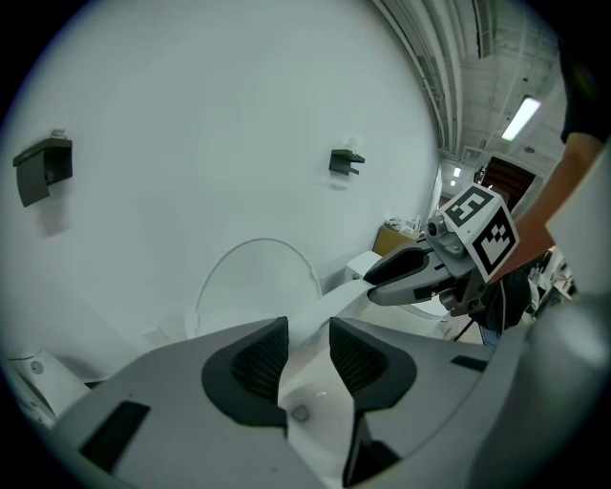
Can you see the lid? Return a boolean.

True

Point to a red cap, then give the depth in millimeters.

Not found.

